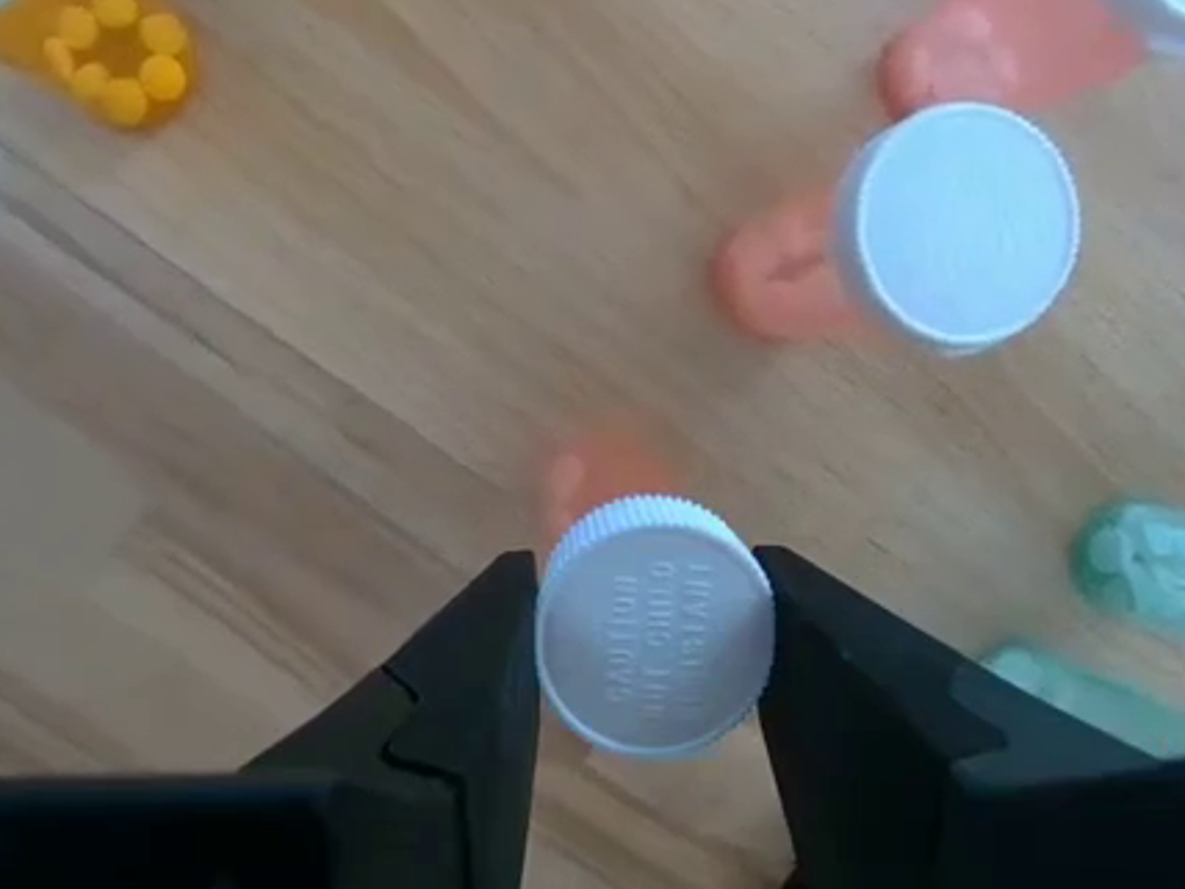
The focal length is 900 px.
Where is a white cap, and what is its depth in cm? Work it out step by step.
Pixel: (654, 610)
Edge pixels: (654, 497), (654, 757)
Size in the image = 757 - 497 = 260 px
Physical size ≈ 2.7 cm
Depth = focal length × physical size / size in the image = 900 × 2.7 / 260 = 9.3 cm
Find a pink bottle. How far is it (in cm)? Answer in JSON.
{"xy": [1092, 1], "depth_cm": 10.4}
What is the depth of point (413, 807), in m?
0.05
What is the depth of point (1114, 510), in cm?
16.5
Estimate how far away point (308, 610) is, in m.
0.29
